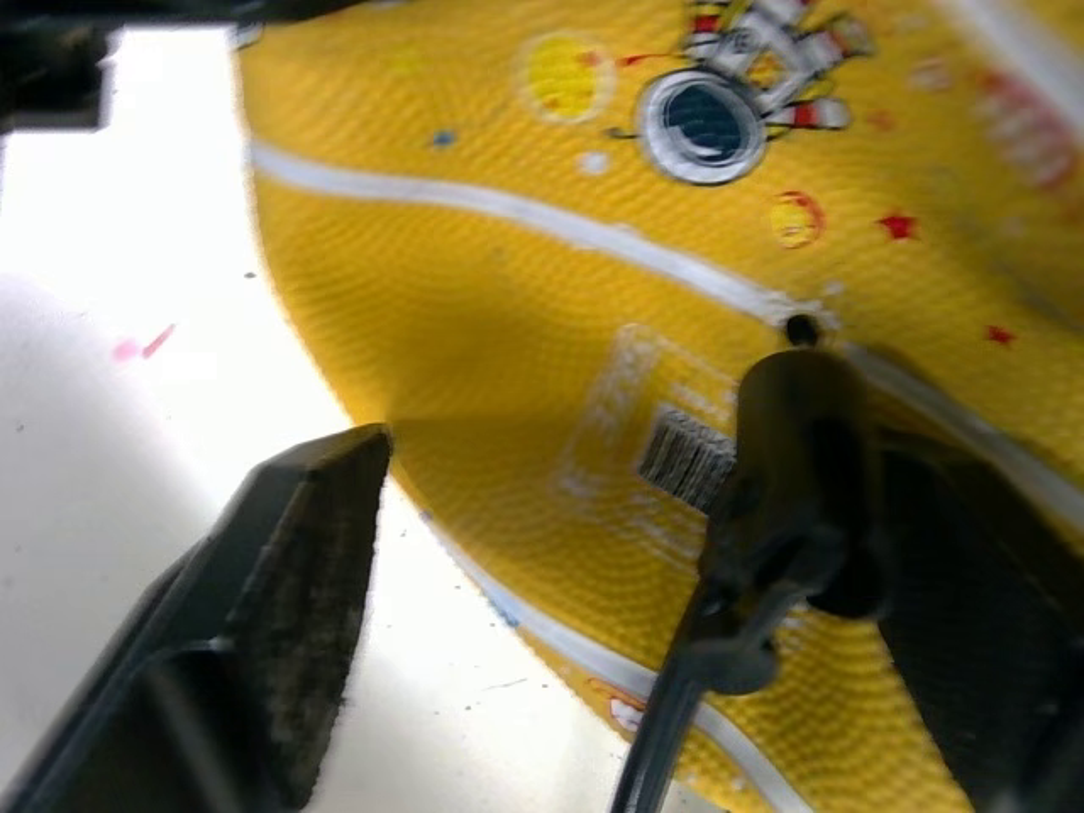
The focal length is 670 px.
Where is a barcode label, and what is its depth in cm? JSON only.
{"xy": [686, 461], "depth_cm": 10.0}
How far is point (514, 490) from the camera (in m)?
0.10
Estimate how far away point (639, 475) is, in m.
0.10
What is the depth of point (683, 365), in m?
0.10
